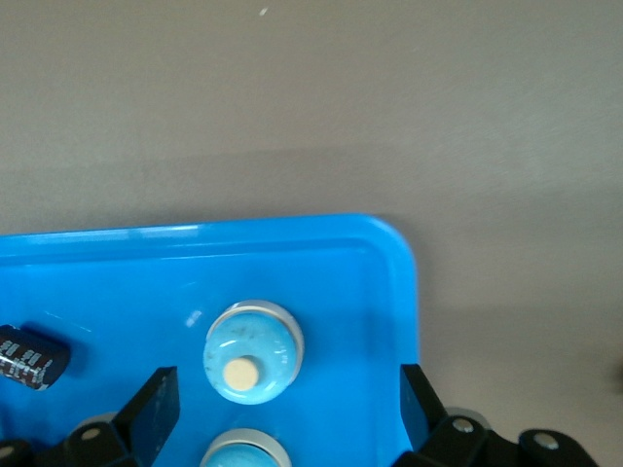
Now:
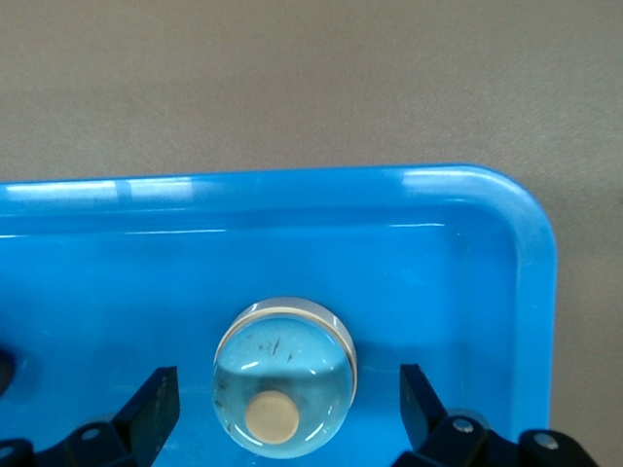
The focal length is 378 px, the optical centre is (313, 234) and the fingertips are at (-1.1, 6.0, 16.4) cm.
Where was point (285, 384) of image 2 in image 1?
[249, 353]
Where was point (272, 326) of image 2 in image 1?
[241, 318]
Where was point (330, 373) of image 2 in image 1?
[278, 344]
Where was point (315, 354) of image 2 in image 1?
[268, 333]
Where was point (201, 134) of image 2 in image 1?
[194, 192]
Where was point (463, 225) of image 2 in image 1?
[362, 248]
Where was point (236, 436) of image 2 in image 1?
[220, 389]
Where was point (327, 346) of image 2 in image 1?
[275, 328]
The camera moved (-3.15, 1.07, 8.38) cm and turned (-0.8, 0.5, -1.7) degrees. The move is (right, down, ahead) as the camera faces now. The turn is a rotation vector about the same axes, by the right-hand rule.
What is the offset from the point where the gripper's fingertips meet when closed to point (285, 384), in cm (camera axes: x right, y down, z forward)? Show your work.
In image 1: (249, 353)
Lens distortion: small
Without the rotation = (249, 353) rotated by (0.8, -0.5, 1.7) degrees = (242, 345)
Disparity in x = 242 − 285 = -43 px
Pixels from centre = 242 − 313 = -71 px
Depth = (focal length × move right − pixels from centre × move ahead) / disparity = (378 × (-3.15) − (-71) × 8.38) / (-43) = (-1190.7 − (-594.98)) / (-43) = -595.72 / (-43) = 13.9 cm
Right of the camera = (x − centre x) × depth / focal length = (285 − 313) × 13.9 / 378 = -1.0 cm
Down from the camera = (y − centre y) × depth / focal length = (384 − 234) × 13.9 / 378 = 5.5 cm
From the fingertips = (right, down, depth) − fingertips = (-1.0, 5.5, 13.9) − (-1.1, 6.0, 16.4) = (0.1, -0.5, -2.5) cm
Between the fingers? maybe
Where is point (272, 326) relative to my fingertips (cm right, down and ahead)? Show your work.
In image 1: (241, 318)
Lens distortion: small
Without the rotation = (241, 318) rotated by (0.8, -0.5, 1.7) degrees = (235, 310)
Disparity in x = 235 − 272 = -37 px
Pixels from centre = 235 − 313 = -78 px
Depth = (focal length × move right − pixels from centre × move ahead) / disparity = (378 × (-3.15) − (-78) × 8.38) / (-37) = (-1190.7 − (-653.64)) / (-37) = -537.06 / (-37) = 14.5 cm
Right of the camera = (x − centre x) × depth / focal length = (272 − 313) × 14.5 / 378 = -1.6 cm
Down from the camera = (y − centre y) × depth / focal length = (326 − 234) × 14.5 / 378 = 3.5 cm
From the fingertips = (right, down, depth) − fingertips = (-1.6, 3.5, 14.5) − (-1.1, 6.0, 16.4) = (-0.5, -2.5, -1.9) cm
Between the fingers? no
